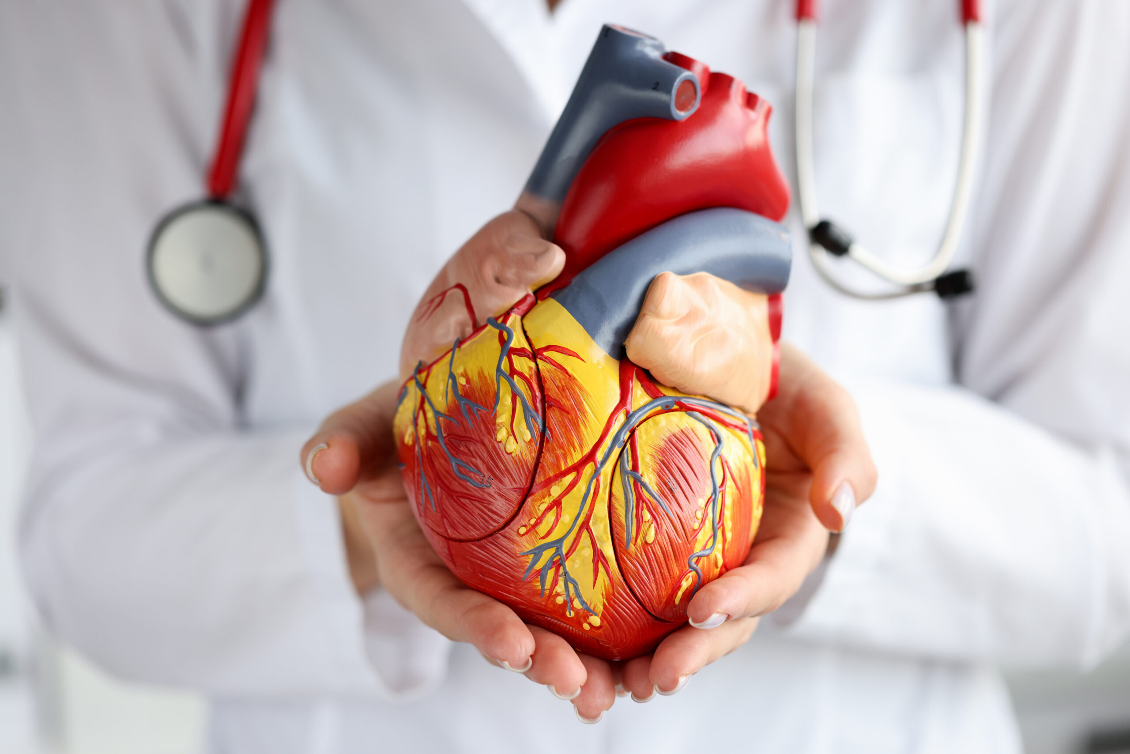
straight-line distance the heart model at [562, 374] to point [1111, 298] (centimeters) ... 28.1
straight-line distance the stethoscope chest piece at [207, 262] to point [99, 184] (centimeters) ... 6.7
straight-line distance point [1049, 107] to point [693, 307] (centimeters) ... 25.5
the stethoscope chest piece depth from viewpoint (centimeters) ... 45.0
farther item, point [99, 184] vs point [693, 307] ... point [99, 184]
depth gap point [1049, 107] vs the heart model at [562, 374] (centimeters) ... 17.5
